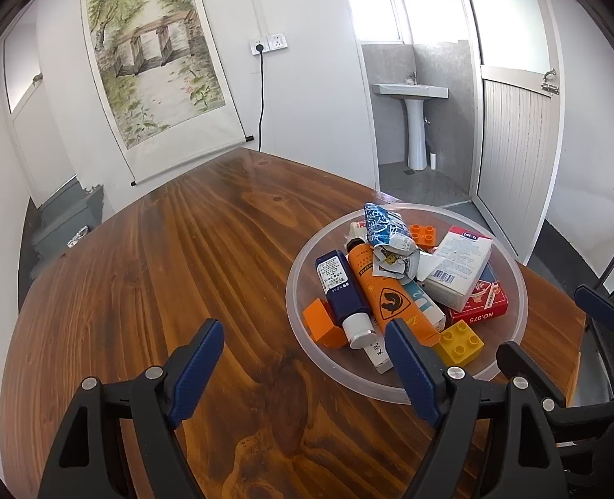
The depth gap between the bowl at column 299, row 307 and the farther pixel column 105, row 234 is 33.0 cm.
The depth gap between pixel column 417, row 316 and the farther pixel column 158, row 247 is 24.1 cm.
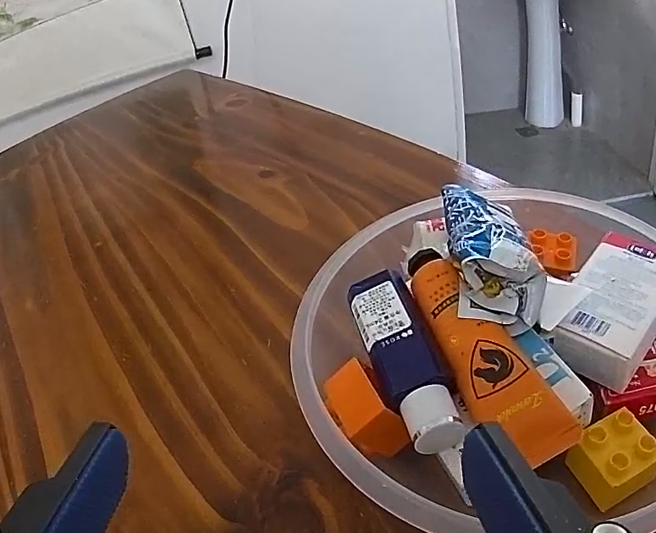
The depth gap between the crumpled blue-white wrapper at column 486, row 234 and the farther pixel column 179, row 84 is 54.7 cm.
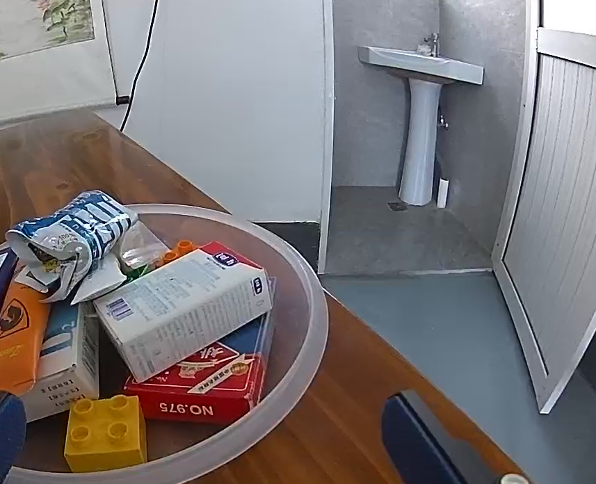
The depth gap between pixel column 294, row 108 and the farther pixel column 437, row 152 is 90.1 cm.
